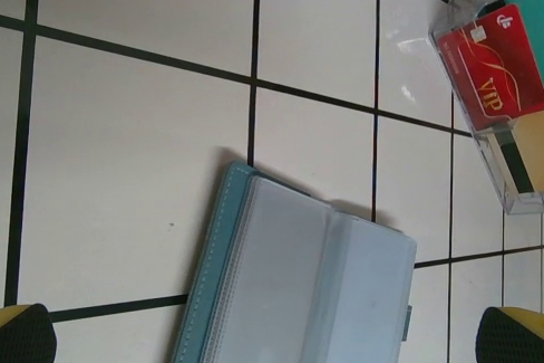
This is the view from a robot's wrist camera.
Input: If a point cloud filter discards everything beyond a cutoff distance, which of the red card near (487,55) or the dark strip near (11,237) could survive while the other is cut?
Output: The dark strip.
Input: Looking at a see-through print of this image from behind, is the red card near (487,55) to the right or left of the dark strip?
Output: Left.
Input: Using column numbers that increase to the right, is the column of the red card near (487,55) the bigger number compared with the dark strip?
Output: Yes.
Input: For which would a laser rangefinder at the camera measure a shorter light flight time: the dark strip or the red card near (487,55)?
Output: The dark strip.
